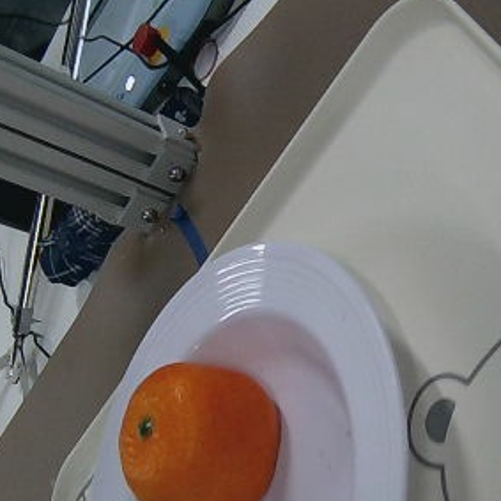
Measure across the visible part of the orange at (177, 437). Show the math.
Physical span ≈ 7.0 cm
Endpoints: (120, 428), (277, 455)
Span in the image = √((277 − 120)² + (455 − 428)²) = 159 px
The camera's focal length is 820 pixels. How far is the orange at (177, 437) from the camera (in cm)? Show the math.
Distance = focal length × physical span / span in the image = 820 × 7.0 / 159 = 36.1 cm
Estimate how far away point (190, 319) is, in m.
0.397
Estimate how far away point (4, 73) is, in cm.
42.2
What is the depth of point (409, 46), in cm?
36.6
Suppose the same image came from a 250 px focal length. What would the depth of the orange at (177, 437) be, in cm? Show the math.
Distance = focal length × physical span / span in the image = 250 × 7.0 / 159 = 11.0 cm
